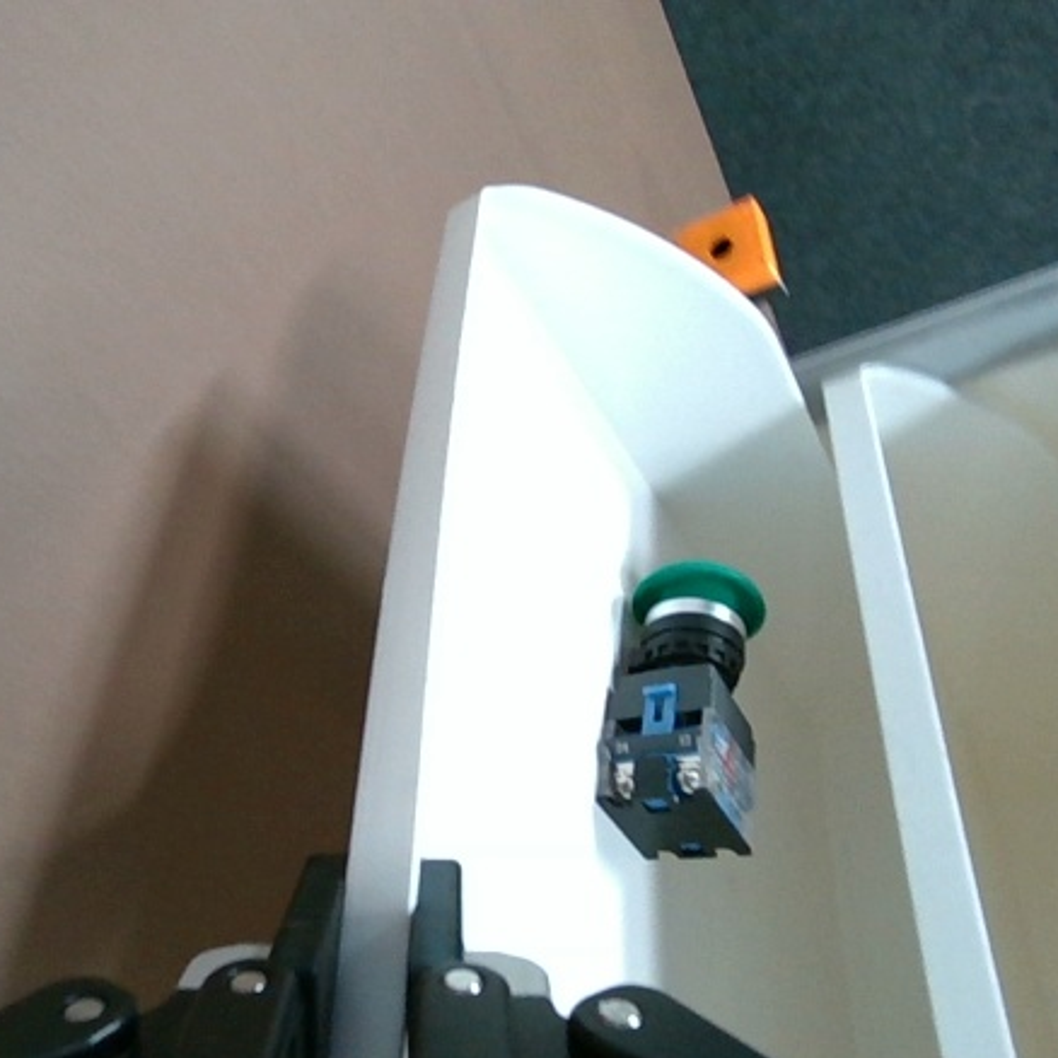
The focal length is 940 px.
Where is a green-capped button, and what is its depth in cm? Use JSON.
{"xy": [689, 578], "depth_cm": 26.4}
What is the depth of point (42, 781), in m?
0.20
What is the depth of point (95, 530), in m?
0.22
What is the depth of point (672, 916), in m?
0.24
